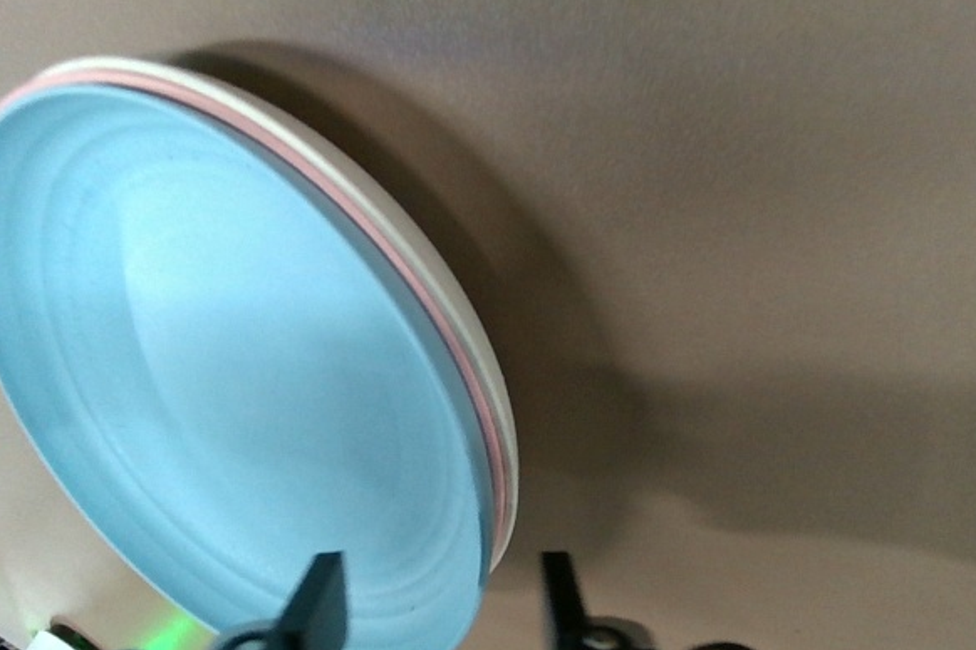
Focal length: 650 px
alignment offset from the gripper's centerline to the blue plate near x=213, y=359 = Left: 8.2 cm / up: 4.7 cm
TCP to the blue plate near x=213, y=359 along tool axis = 6.6 cm
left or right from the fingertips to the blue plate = Left
